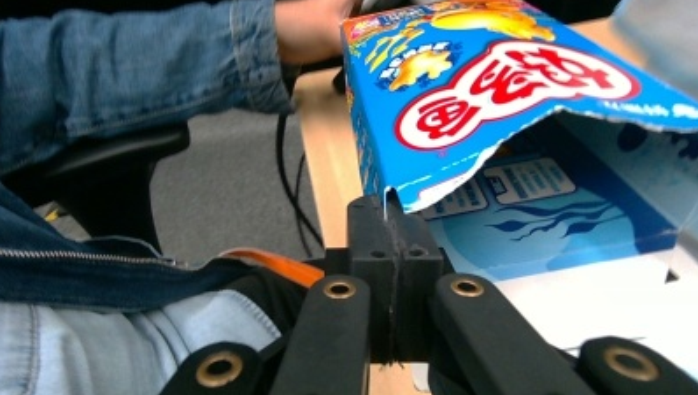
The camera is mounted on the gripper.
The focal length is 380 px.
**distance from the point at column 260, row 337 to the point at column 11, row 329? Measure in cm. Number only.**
15.8

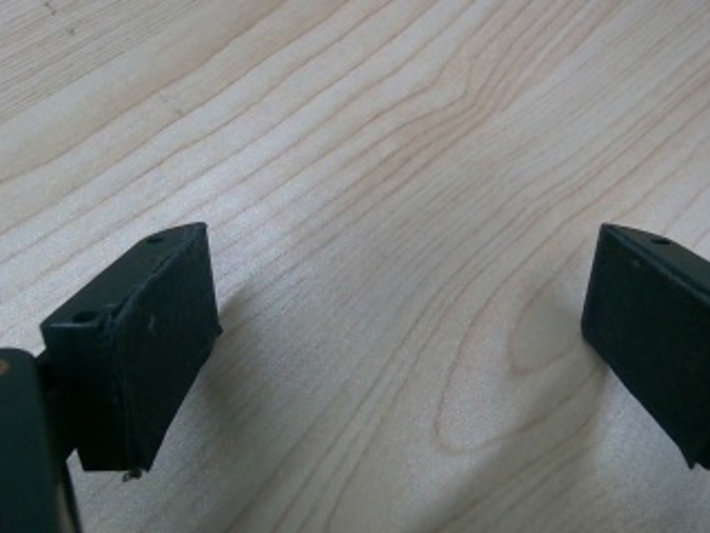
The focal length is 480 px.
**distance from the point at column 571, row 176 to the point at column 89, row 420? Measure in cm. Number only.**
11.3

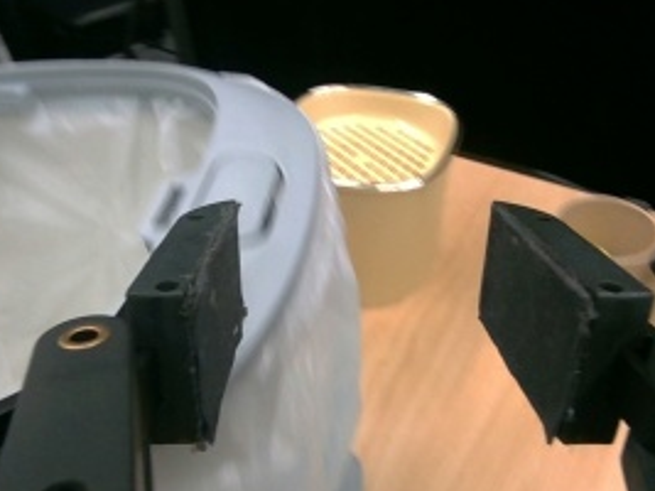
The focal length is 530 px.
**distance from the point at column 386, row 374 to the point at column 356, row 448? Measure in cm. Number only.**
6.3

